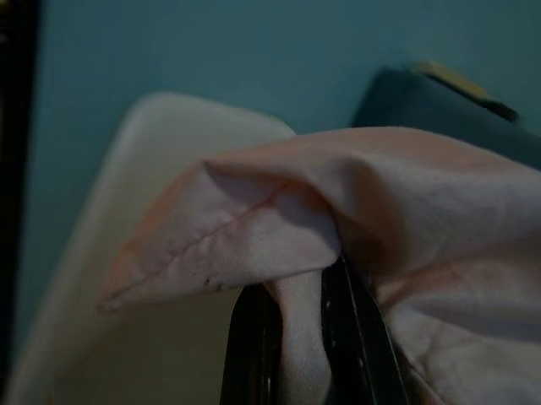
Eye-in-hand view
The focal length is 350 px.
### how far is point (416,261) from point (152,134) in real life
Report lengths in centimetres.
That's roughly 33.6 cm.

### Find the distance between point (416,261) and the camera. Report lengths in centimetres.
The camera is 8.1 cm from point (416,261).

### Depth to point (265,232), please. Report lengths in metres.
0.072 m, roughly.

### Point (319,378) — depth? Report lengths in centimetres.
About 6.4 cm from the camera.

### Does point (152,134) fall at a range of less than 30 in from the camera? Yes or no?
yes

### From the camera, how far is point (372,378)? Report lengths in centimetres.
Close to 6.2 cm.

